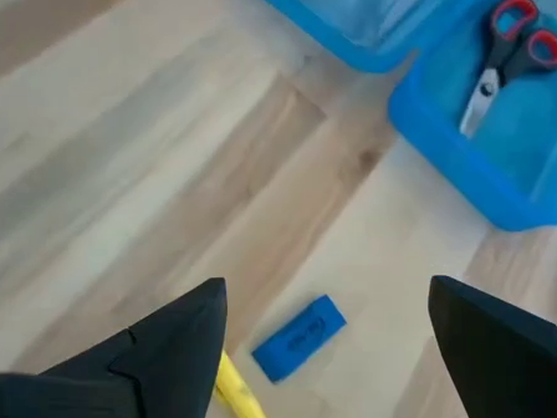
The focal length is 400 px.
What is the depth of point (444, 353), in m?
0.10
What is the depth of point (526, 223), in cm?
25.5
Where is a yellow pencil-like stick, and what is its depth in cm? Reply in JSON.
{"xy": [233, 390], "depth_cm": 19.1}
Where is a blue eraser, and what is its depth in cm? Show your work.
Pixel: (300, 339)
Edges: (263, 369), (336, 309)
Span in pixels = sqrt((336 - 263)^2 + (369 - 309)^2) = 94 px
Real span: about 4.9 cm
Depth = focal length * real span / span in pixels = 400 * 4.9 / 94 = 20.9 cm
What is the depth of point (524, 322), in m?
0.08
